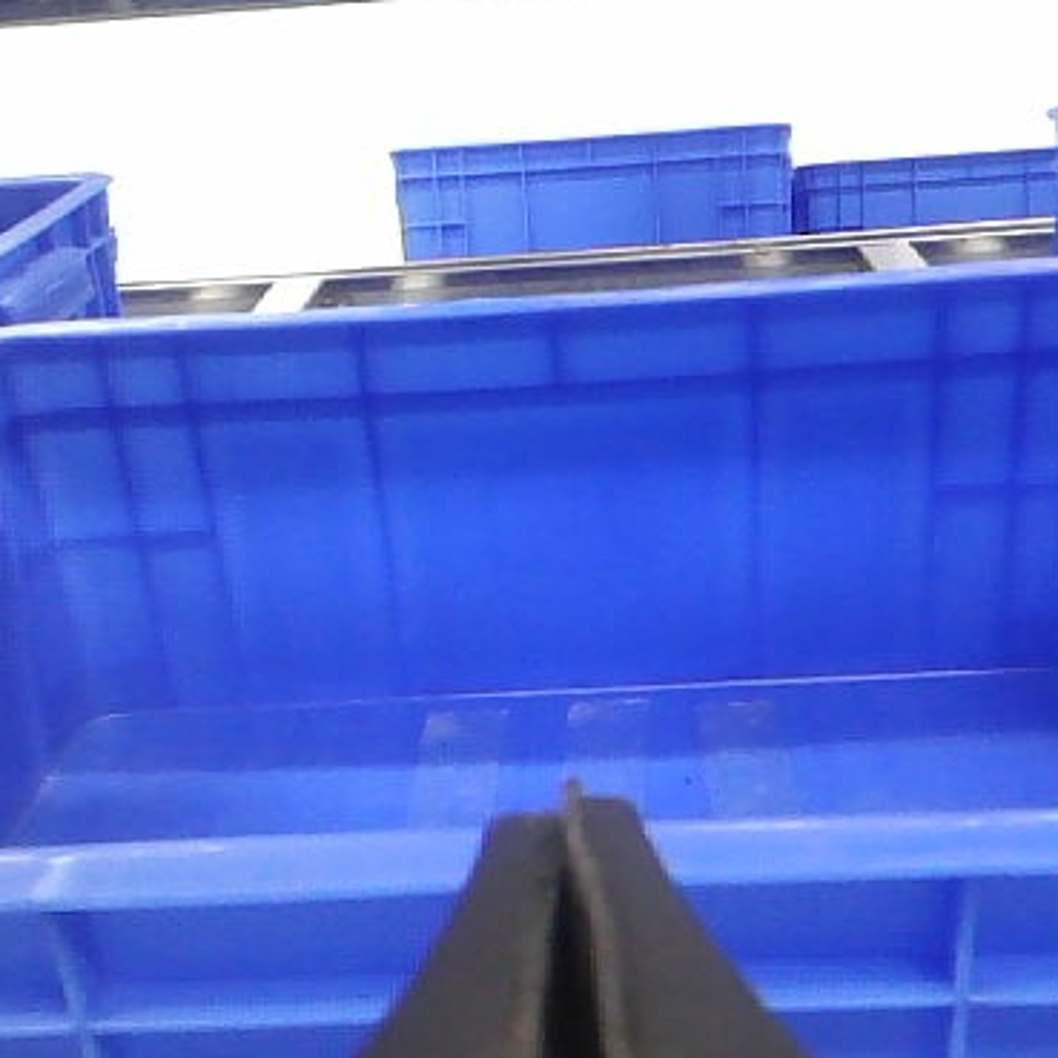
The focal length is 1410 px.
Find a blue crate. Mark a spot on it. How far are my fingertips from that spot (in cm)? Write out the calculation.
Where the fingertips would meet: at (572, 914), depth ≈ 11.7 cm
Blue crate: at (701, 184), depth ≈ 151.1 cm
Ahead = object depth - fingertip depth = 151.1 - 11.7 = 139.4 cm
Right of the fingertips ≈ 17.4 cm
Down from the fingertips ≈ -39.7 cm
Total distance = √(ahead² + right² + down²) = √(139.4² + 17.4² + (-39.7)²) = 146.0 cm
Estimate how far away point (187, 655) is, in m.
0.554
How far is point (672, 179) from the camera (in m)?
1.512
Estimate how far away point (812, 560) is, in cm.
52.7
